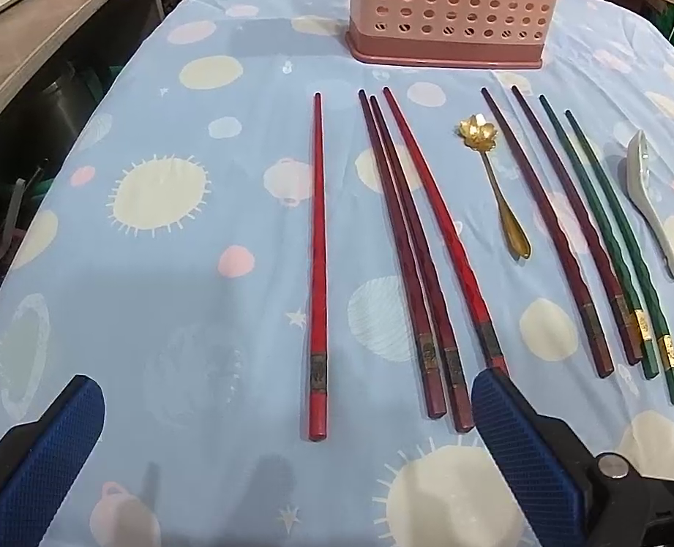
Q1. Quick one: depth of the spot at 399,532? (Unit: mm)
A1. 161

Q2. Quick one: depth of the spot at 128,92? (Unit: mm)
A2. 323

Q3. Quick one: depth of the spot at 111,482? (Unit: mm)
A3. 164

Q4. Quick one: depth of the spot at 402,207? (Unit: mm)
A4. 257

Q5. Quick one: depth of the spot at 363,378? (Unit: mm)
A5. 200

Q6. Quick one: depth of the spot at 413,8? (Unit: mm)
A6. 305

